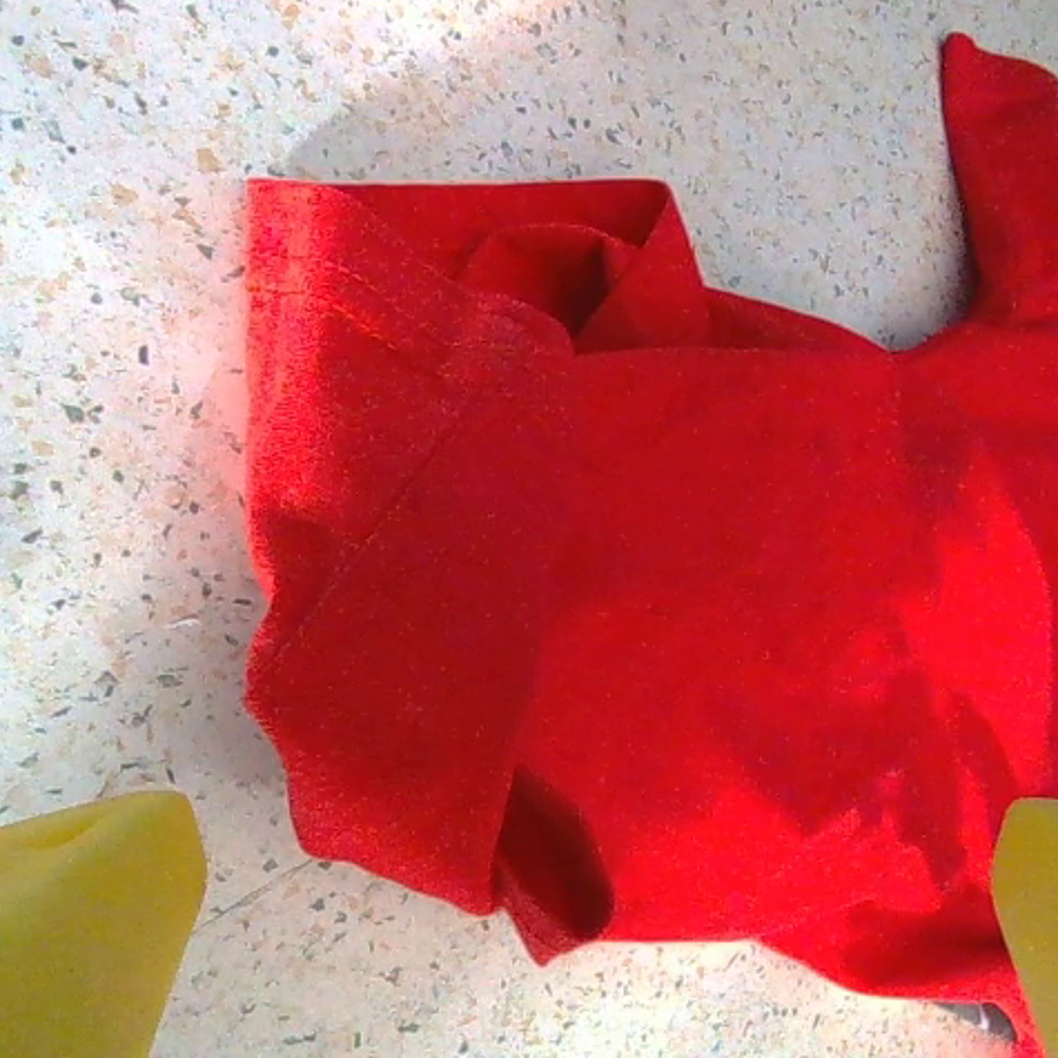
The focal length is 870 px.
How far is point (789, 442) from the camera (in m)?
0.181
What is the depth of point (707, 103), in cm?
24.0
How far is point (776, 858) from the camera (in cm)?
21.3
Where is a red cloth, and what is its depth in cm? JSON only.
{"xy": [689, 618], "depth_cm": 17.2}
